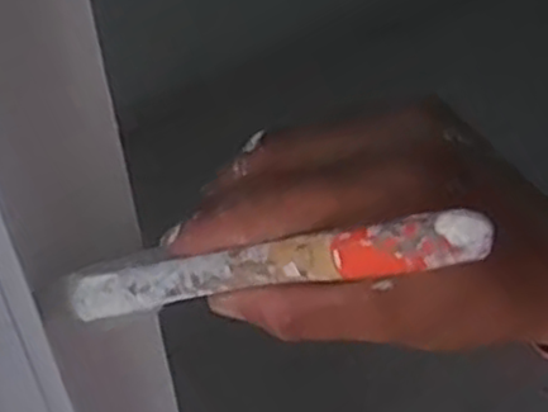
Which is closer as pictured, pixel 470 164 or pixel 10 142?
pixel 470 164

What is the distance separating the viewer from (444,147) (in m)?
0.268

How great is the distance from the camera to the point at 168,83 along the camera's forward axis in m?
0.558

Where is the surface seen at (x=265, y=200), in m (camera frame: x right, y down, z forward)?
(-0.002, -0.001, 0.266)

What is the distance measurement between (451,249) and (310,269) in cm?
5.1

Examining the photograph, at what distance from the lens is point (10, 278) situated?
280 mm

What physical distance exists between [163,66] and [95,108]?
245mm

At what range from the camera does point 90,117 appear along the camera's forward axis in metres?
0.315

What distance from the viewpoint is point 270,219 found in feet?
0.873

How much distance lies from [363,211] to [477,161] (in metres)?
0.048

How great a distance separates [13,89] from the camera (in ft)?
0.968

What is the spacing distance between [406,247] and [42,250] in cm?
16.4

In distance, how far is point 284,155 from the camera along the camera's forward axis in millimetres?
278

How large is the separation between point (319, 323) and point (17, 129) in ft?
0.400

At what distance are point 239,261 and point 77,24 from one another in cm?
9.5

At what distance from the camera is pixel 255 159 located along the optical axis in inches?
11.18

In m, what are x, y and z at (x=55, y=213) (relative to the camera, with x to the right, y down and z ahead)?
(-0.080, 0.003, 0.327)

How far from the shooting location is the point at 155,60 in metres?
0.553

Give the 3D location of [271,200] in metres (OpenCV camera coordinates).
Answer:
(0.000, -0.001, 0.265)
